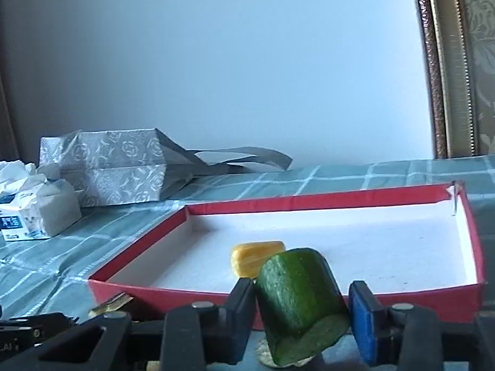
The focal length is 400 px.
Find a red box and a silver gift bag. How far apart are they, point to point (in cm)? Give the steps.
Red box: pixel (412, 242), depth ~ 35.5 cm
Silver gift bag: pixel (110, 167), depth ~ 61.8 cm
Difference in the image plane ~ 42.8 cm
Depth difference = 61.8 - 35.5 = 26.3 cm
Distance = sqrt(difference in the image plane**2 + depth difference**2) = sqrt(42.8**2 + 26.3**2) = 50.2 cm
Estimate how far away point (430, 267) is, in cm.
31.0
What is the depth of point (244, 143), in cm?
86.9
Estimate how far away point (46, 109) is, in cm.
102.3
